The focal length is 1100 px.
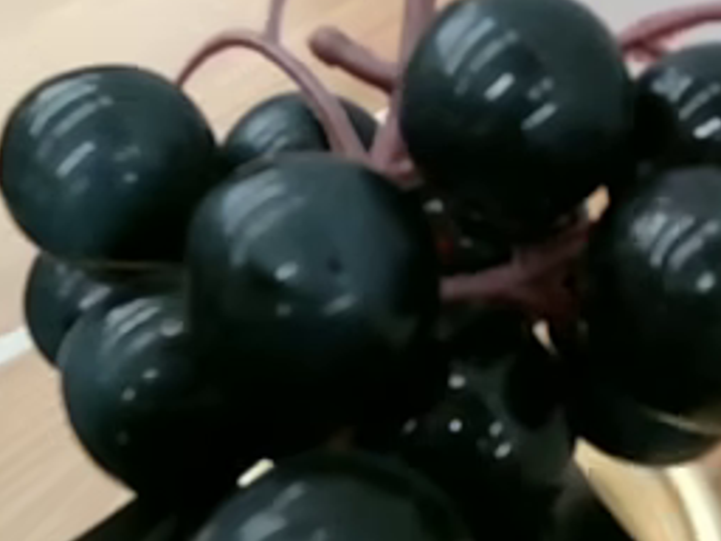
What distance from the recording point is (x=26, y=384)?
1.539ft

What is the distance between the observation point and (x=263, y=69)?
1.776 feet

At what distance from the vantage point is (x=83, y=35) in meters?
0.565

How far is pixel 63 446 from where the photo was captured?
1.488 ft

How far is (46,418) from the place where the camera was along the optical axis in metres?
0.461

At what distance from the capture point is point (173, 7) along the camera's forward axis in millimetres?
568
